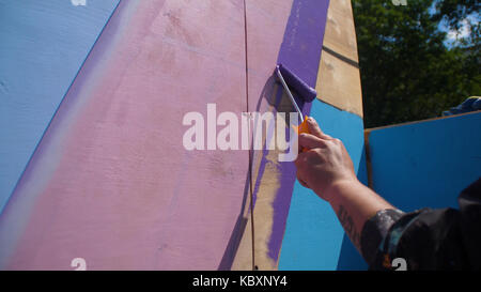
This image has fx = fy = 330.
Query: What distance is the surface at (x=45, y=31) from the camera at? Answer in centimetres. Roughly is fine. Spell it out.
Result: fifty centimetres
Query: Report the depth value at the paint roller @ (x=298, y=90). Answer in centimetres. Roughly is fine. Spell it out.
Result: seventy-four centimetres
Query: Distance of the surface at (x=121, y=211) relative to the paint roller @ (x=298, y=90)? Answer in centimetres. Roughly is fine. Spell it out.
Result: forty-five centimetres
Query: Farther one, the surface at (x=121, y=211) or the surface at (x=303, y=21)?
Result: the surface at (x=303, y=21)
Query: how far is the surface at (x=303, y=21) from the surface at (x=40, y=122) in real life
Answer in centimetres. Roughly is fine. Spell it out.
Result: sixty-two centimetres
